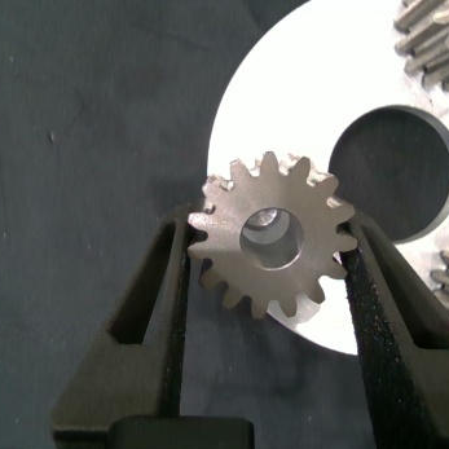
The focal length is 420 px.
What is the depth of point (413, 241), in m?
0.159
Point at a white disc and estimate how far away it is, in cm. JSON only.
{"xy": [320, 75], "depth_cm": 15.1}
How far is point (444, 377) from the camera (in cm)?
7.1
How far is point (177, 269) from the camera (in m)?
0.094
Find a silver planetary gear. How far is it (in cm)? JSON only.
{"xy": [252, 215], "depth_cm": 10.2}
